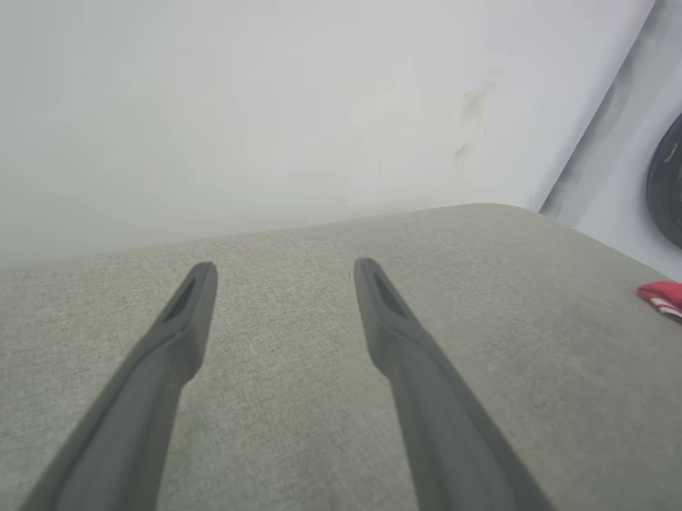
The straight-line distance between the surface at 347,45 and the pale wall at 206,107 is 20.4 centimetres.
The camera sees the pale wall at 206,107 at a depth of 37.7 centimetres.
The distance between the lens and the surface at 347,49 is 44.5 centimetres.
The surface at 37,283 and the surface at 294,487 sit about 20.4 centimetres from each other.
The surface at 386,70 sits 50.0 centimetres from the camera.
